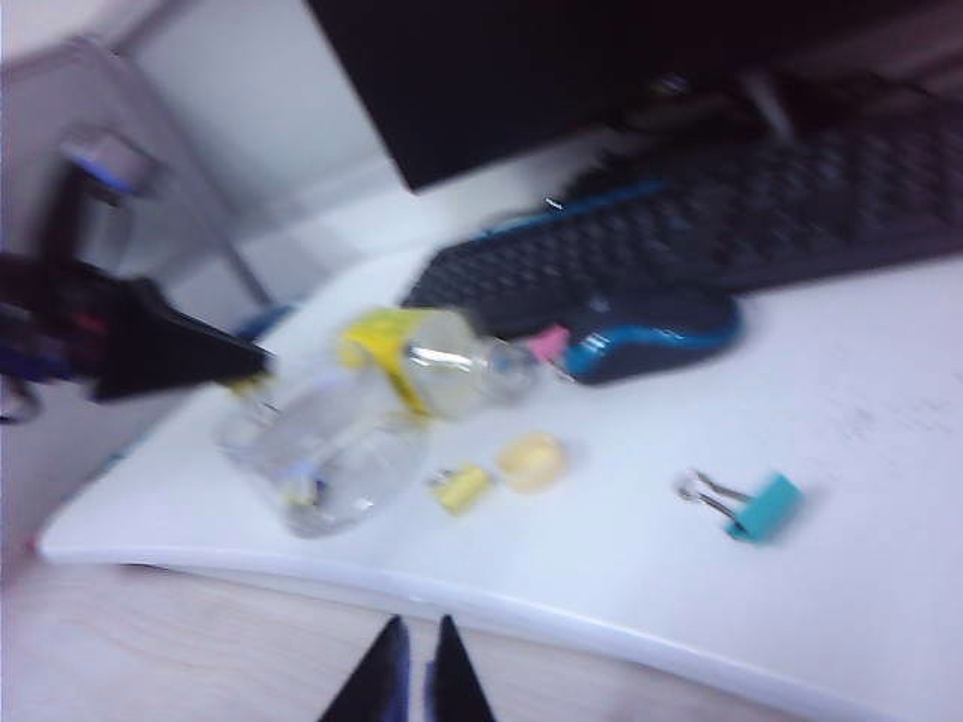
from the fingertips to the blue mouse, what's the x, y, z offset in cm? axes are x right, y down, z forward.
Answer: (9.1, -5.2, 24.9)
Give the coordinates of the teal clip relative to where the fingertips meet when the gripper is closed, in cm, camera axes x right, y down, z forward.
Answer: (10.6, 1.6, 14.4)
